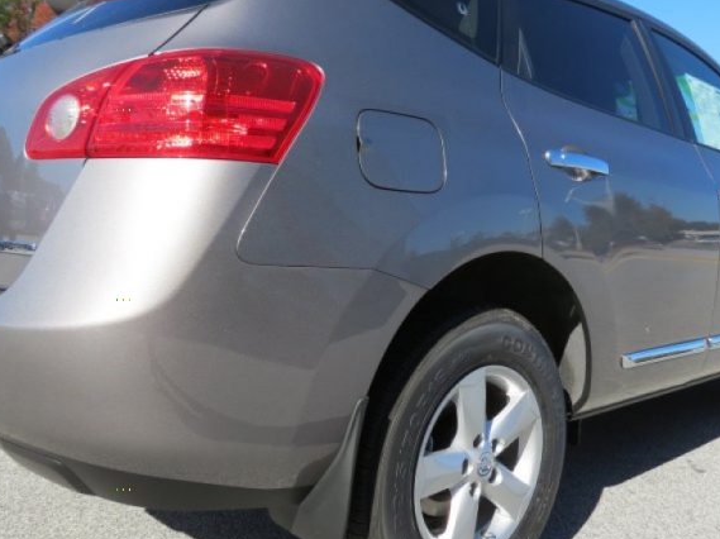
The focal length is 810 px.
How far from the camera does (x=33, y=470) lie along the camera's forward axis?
1804mm

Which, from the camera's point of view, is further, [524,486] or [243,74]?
[524,486]

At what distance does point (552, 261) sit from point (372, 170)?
706 mm

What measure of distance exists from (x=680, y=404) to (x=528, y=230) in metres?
2.84

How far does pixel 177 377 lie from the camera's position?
155cm

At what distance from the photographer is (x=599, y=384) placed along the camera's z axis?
2.49 meters

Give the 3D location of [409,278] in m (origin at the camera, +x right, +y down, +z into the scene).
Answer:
(0.11, 0.02, 1.80)

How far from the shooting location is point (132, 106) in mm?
1646

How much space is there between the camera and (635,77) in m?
2.91

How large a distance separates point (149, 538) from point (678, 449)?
2323 millimetres

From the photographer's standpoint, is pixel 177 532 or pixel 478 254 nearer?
pixel 478 254

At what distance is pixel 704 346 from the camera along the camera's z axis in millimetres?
3000

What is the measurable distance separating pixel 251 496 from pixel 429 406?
466 mm

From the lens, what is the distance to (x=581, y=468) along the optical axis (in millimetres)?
3289

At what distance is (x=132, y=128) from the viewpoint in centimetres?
163

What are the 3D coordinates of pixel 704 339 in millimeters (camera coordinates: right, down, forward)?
(1284, 261, 3001)

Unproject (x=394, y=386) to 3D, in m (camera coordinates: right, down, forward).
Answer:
(0.08, 0.27, 1.87)

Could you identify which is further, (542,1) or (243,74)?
(542,1)

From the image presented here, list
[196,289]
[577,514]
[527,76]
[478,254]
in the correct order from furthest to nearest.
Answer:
1. [577,514]
2. [527,76]
3. [478,254]
4. [196,289]

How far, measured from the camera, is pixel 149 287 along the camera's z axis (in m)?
1.52

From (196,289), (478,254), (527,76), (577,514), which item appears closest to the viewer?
(196,289)

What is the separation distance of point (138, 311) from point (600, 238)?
141 cm

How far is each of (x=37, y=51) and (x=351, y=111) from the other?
91 centimetres
